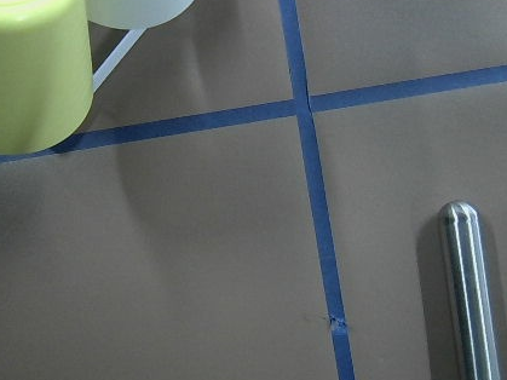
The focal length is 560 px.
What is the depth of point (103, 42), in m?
0.332
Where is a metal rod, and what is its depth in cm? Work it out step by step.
Location: (479, 347)
Edge pixels: (458, 356), (498, 351)
Apparent size = √((498 − 458)² + (356 − 351)²) = 40 px
True size ≈ 2.2 cm
Depth = focal length × true size ÷ apparent size = 560 × 2.2 ÷ 40 = 30.8 cm
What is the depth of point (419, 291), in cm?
34.0
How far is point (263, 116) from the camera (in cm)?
33.7
